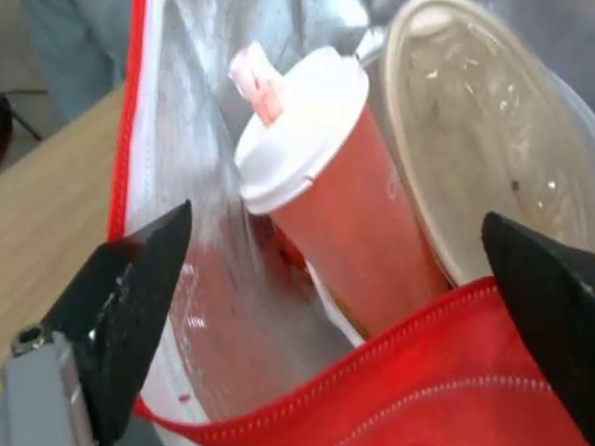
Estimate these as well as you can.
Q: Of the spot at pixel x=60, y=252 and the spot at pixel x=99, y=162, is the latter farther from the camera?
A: yes
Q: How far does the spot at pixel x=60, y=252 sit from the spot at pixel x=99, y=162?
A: around 8.3 centimetres
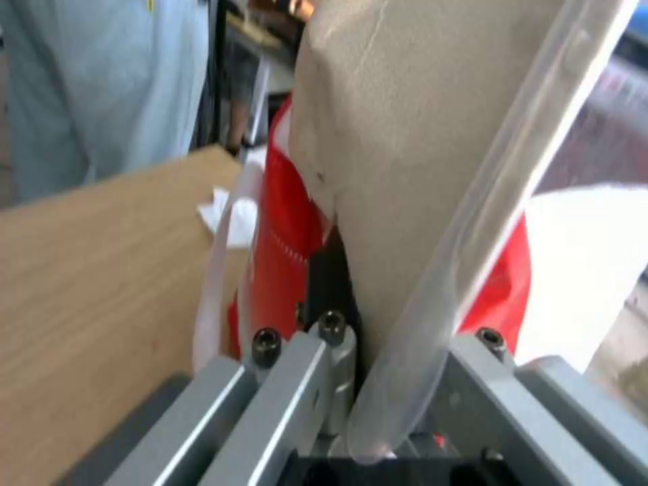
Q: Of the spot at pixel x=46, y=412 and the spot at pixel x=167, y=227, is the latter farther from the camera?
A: yes
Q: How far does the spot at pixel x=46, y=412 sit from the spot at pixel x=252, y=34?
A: around 131.6 centimetres
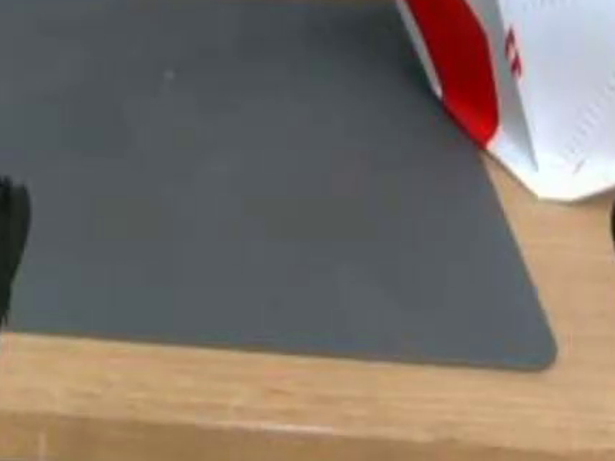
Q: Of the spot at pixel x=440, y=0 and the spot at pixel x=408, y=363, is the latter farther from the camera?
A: no
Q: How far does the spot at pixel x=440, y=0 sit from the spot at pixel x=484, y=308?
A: around 14.2 centimetres
